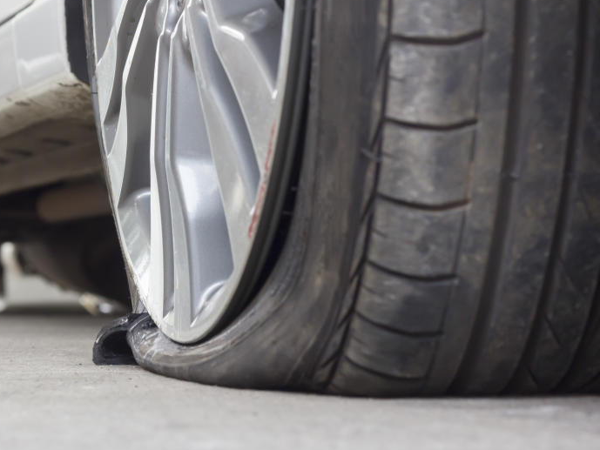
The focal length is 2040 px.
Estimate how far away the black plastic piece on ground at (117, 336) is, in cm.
107.7
